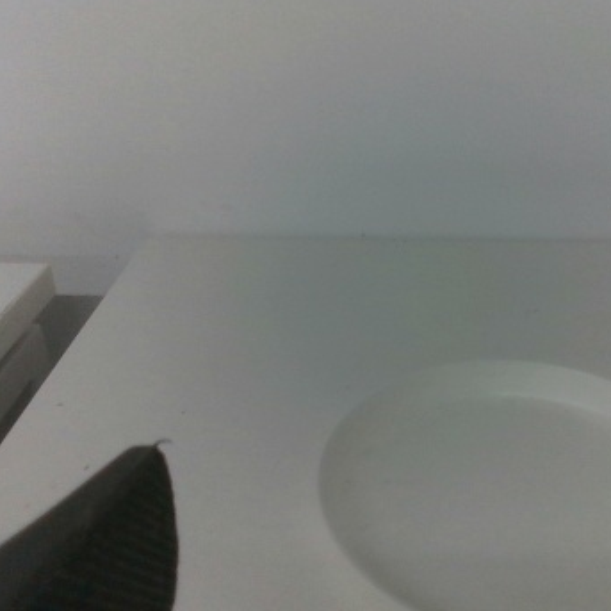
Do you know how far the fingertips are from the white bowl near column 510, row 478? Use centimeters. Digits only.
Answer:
27.6
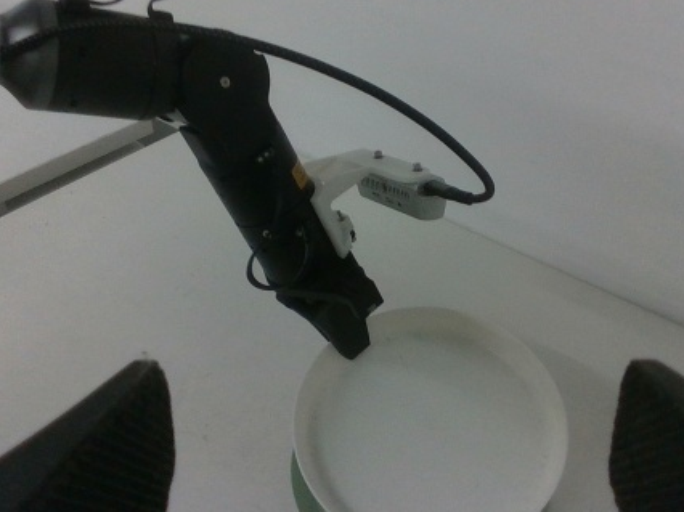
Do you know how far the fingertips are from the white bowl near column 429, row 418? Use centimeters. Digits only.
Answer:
41.9
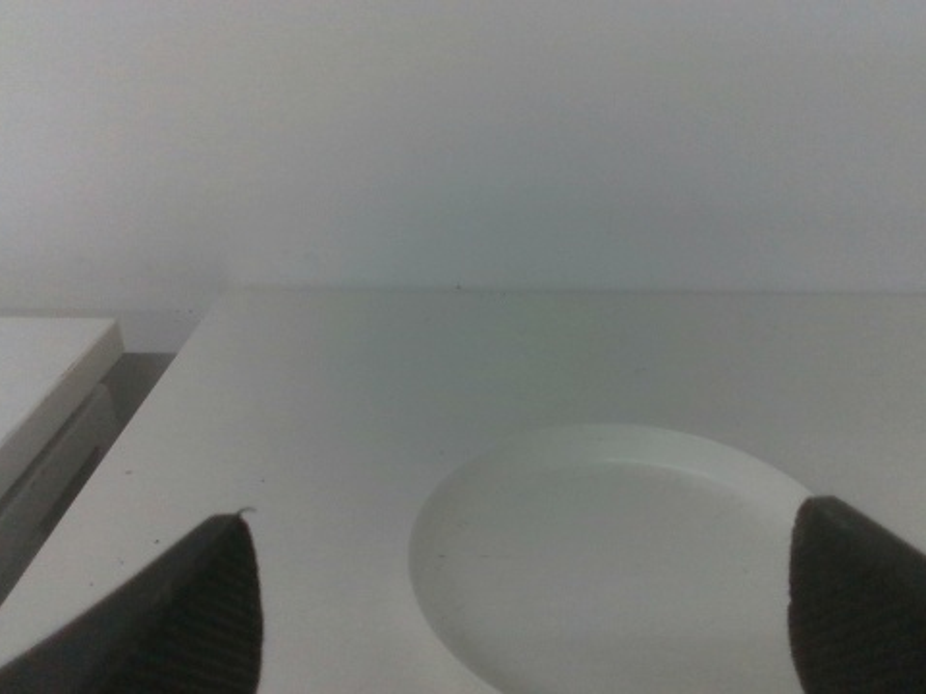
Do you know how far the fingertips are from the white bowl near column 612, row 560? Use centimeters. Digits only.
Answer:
27.1
